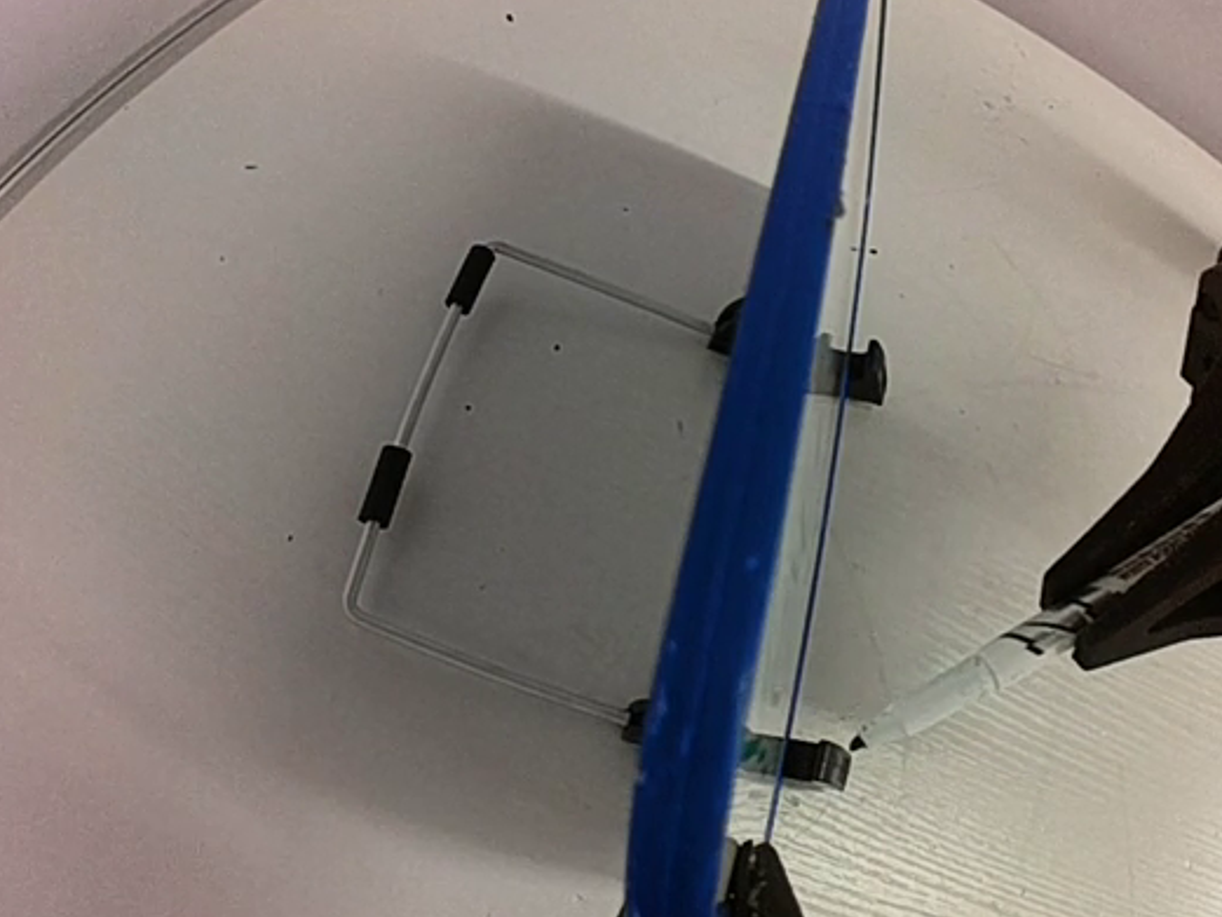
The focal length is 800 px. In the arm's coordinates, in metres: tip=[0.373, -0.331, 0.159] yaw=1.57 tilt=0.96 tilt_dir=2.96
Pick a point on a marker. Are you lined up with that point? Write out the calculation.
Marker: at (1014, 655)
Where the gripper would land if lowered vertically: (593, 862)
Error right in the picture ≈ 0.070 m
Error up in the picture ≈ 0.039 m
Picture right, in the arm's axes = (cos(yaw), sin(yaw)) = (cos(1.57), sin(1.57)) = (0.001, 1.000)
Picture up, in the arm's axes = (-sin(yaw), cos(yaw)) = (-1.000, 0.001)
Move = error right * picture right + error up * picture up = 0.070 * (0.001, 1.000) + 0.039 * (-1.000, 0.001) = (-0.039, 0.070) m
Target = tip + move = (0.373, -0.331) + (-0.039, 0.070) = (0.334, -0.261) m
Length of the move = sqrt((-0.039)^2 + 0.070^2) = 0.080 m
Lined up (within 0.02 m)? 0.080 >= 0.02, so no
